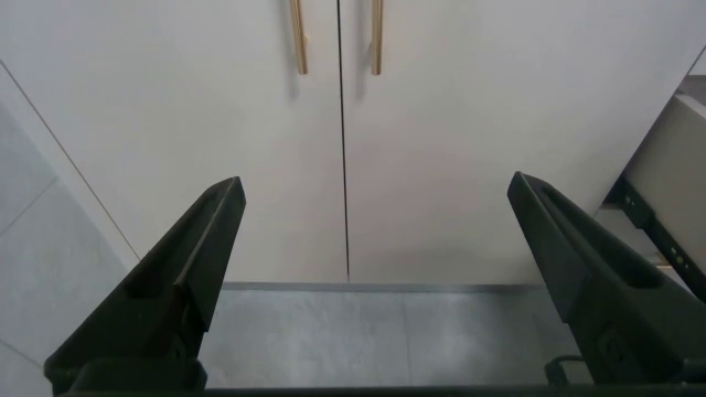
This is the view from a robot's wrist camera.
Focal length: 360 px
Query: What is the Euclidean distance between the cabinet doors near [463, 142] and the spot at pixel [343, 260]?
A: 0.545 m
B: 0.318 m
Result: B
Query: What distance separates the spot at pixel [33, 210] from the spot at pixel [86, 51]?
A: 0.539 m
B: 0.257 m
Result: B
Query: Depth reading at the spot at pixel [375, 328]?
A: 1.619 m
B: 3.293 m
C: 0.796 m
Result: C
